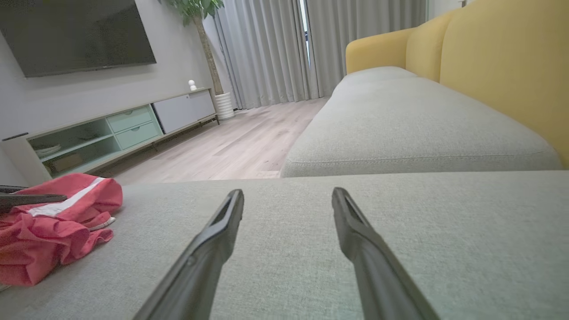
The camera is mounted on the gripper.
the garment near (53, 222) distance from lens:
23.1 cm
true distance the spot at pixel (180, 211) to the garment near (53, 222):
13.5 cm
distance camera to the spot at pixel (90, 89):
186.9 cm
camera-to-spot at pixel (175, 210) distance:
32.4 cm
Distance (the spot at pixel (93, 206), the spot at pixel (90, 89)):
226.1 cm
